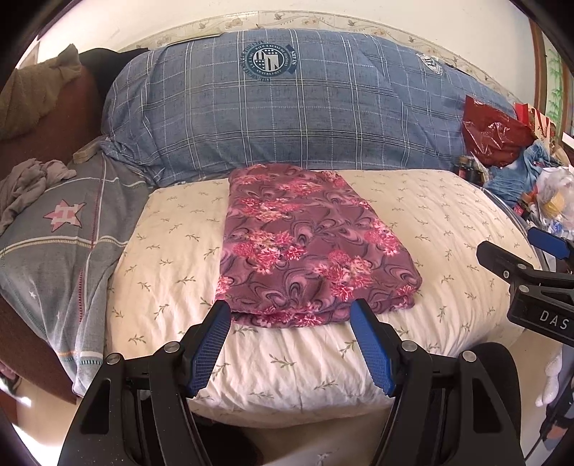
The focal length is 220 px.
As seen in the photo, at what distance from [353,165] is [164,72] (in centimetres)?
63.9

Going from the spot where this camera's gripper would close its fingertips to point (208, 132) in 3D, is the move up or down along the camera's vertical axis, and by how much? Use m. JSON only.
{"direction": "up", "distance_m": 0.326}

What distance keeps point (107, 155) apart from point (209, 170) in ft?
1.099

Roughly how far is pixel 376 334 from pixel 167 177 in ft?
2.061

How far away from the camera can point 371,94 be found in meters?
0.513

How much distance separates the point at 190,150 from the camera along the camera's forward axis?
0.519 m

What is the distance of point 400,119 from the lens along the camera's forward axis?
54.0 cm

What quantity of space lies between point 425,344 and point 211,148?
1.993 feet

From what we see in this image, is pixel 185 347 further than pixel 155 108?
No

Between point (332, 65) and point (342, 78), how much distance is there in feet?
0.167

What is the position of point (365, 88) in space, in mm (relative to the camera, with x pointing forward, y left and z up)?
(506, -229, 451)

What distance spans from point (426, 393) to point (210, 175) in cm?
60.7

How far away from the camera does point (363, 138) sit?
55.8 cm

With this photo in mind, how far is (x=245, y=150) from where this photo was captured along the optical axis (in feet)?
1.768

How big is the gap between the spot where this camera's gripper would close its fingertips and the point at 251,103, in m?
0.556

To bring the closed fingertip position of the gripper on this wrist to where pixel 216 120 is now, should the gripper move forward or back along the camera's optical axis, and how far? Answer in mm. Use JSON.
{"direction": "forward", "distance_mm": 373}

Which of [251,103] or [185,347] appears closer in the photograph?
[185,347]

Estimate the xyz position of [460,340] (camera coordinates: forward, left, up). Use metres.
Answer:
(0.193, -0.217, -0.124)

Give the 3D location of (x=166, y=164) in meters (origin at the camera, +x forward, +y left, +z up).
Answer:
(0.523, 0.336, 0.216)

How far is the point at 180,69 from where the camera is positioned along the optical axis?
0.440 metres

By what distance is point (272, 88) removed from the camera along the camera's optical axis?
49.4 centimetres

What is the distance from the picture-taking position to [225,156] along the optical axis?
53.8 cm

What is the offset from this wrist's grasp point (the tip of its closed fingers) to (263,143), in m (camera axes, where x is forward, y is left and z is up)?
(0.408, 0.064, 0.293)

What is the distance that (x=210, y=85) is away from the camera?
0.469m

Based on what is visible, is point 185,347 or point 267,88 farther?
point 267,88
